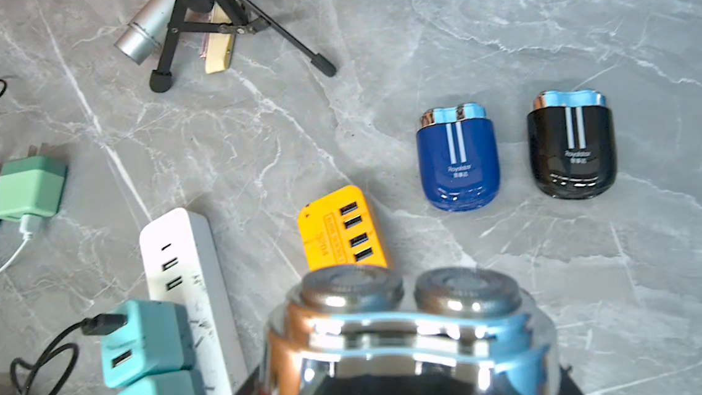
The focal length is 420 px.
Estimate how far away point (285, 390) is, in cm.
6.9
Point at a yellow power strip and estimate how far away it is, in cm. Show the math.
Location: (336, 222)
Opposite edges: (304, 248), (375, 224)
Apparent span = sqrt((375 - 304)^2 + (248 - 224)^2) = 75 px
Real span ≈ 5.0 cm
Distance = focal length * real span / apparent span = 420 * 5.0 / 75 = 28.0 cm
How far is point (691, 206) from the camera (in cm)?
27.6
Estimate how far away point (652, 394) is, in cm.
24.2
